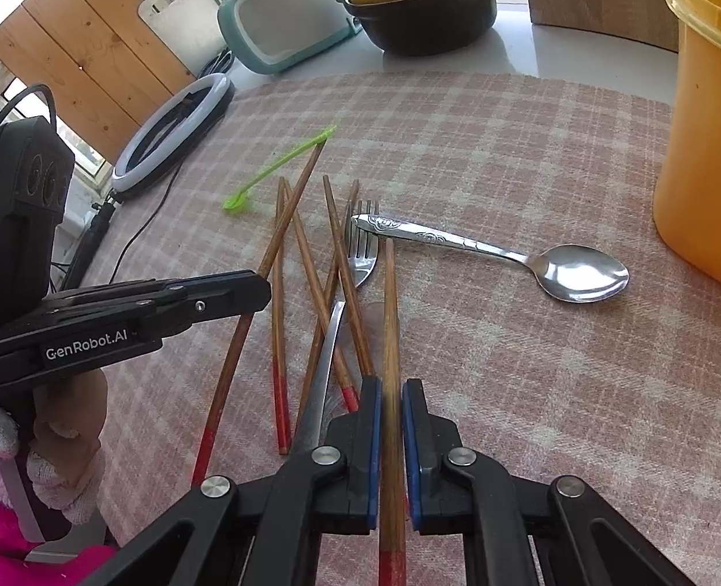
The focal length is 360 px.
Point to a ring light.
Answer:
[170, 134]

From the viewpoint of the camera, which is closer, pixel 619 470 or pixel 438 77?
pixel 619 470

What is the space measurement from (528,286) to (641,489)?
0.405ft

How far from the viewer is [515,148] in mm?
212

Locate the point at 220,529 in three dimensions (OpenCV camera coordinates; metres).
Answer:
(-0.029, 0.047, 0.056)

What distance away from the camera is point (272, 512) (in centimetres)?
6.1

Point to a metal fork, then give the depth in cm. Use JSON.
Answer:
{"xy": [360, 250], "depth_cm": 22.3}

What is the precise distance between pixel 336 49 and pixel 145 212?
33.0cm

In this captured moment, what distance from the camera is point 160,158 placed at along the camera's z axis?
1.291 feet

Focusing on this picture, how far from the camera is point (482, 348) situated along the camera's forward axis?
17.1cm

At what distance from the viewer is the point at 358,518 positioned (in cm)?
6.5

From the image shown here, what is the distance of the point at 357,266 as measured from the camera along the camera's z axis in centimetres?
21.9

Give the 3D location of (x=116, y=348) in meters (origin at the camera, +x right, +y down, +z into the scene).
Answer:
(-0.082, 0.018, 0.097)

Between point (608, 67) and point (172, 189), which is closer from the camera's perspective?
point (608, 67)

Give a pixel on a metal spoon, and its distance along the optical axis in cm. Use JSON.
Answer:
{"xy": [579, 273], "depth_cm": 15.2}

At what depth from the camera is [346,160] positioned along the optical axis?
0.271m

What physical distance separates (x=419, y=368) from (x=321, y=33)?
0.436 m

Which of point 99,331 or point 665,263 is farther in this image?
point 665,263

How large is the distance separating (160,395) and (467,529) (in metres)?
0.270

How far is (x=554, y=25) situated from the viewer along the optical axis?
26.2 cm
